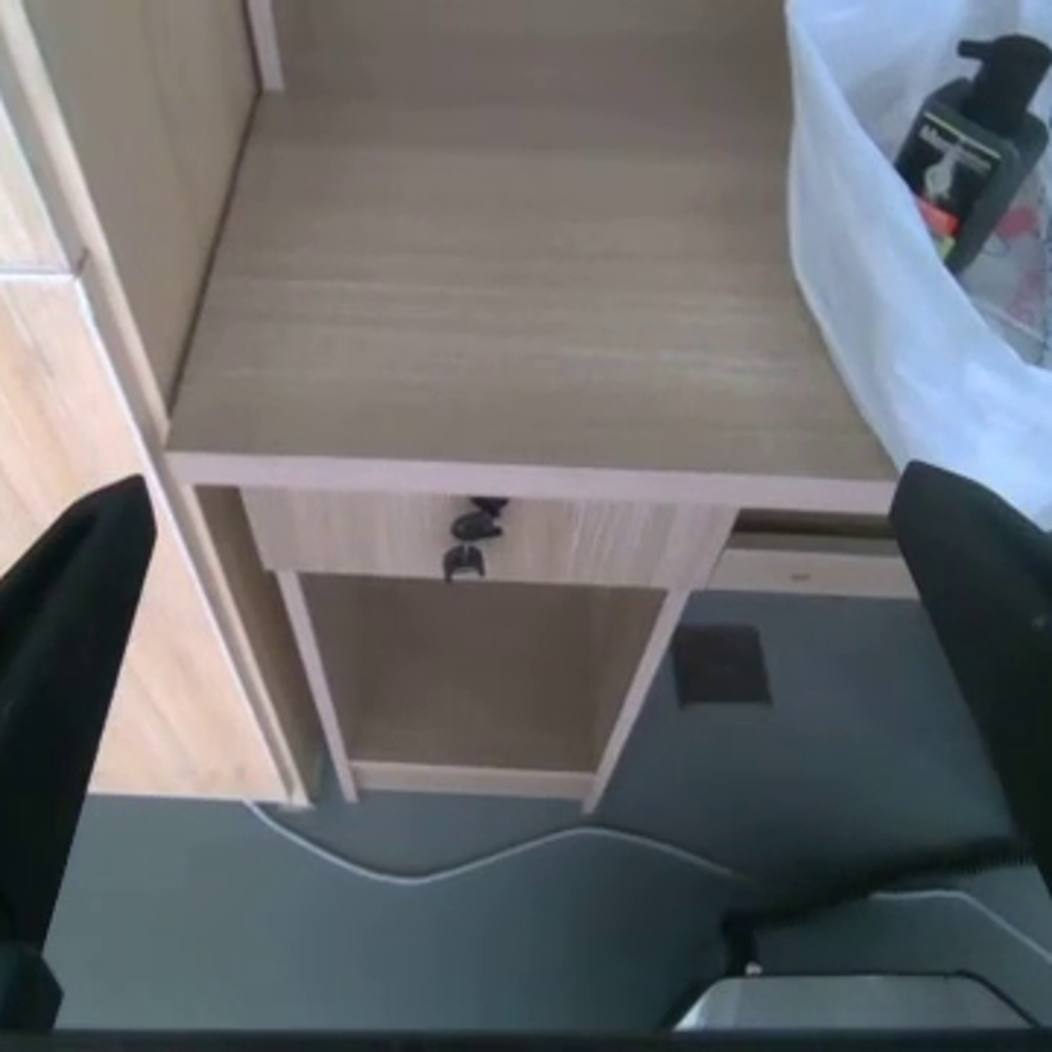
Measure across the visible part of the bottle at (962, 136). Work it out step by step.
Real span ≈ 6.2 cm
Opposite edges: (922, 111), (1024, 174)
Span in pixels = √((1024 - 922)² + (174 - 111)²) = 120 px
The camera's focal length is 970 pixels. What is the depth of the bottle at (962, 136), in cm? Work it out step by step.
Distance = focal length × real span / span in pixels = 970 × 6.2 / 120 = 50.1 cm
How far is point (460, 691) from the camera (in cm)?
106.6
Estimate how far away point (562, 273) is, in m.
0.579
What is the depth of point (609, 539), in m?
0.579
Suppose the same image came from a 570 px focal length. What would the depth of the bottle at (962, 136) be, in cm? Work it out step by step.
Distance = focal length × real span / span in pixels = 570 × 6.2 / 120 = 29.4 cm
